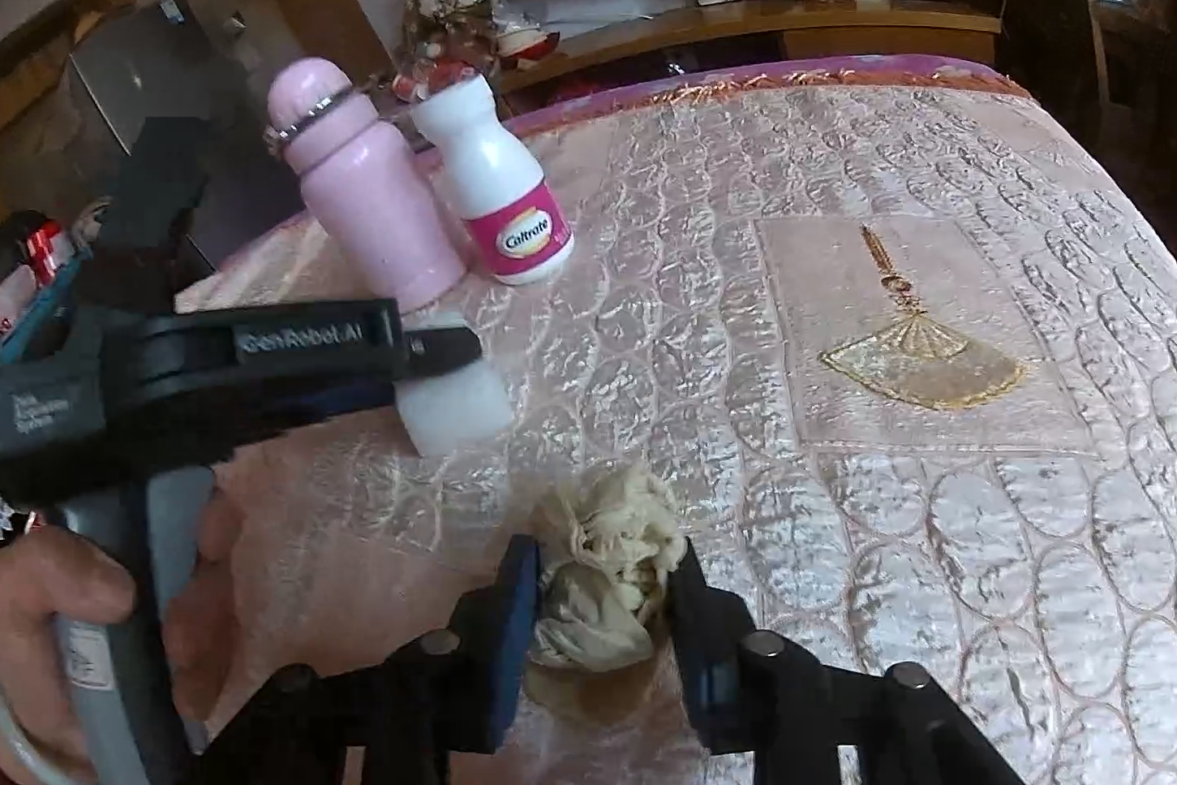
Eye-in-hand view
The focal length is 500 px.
the pink bottle seen at (367, 194) depth value:
0.225 metres.
measured depth of the white bottle seen at (512, 216):
0.223 metres.
the beige tissue wad seen at (611, 545) grasp width:
0.030 metres.
viewer distance to the beige tissue wad seen at (611, 545):
0.106 metres.
